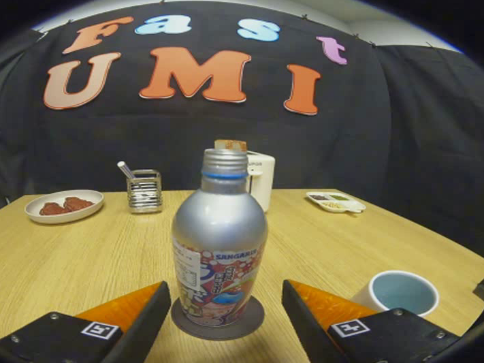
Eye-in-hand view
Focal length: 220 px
In this image, the depth of the dark round coaster near [218, 325] is roughly 20.5 centimeters.
In this image, the depth of the white appliance near [261, 178] is roughly 50.0 centimeters.
In this image, the depth of the wooden table near [50, 261] is roughly 29.5 centimeters.
In this image, the depth of the metal utensil holder near [144, 191] is roughly 52.5 centimeters.
In this image, the depth of the silver bottle near [219, 244] is roughly 15.2 centimeters.
The real width of the silver bottle near [219, 244] is roughly 7.1 centimeters.
The distance of the metal utensil holder near [144, 191] from the dark round coaster near [218, 325] is about 41.4 centimeters.
